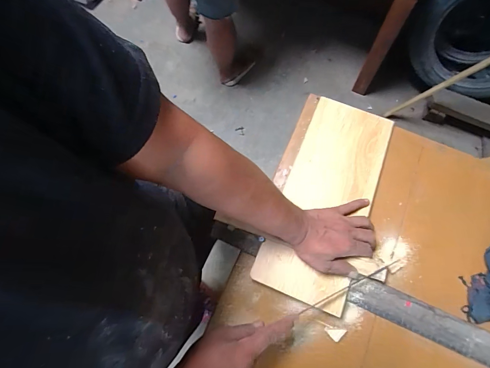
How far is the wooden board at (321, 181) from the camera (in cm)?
53.2
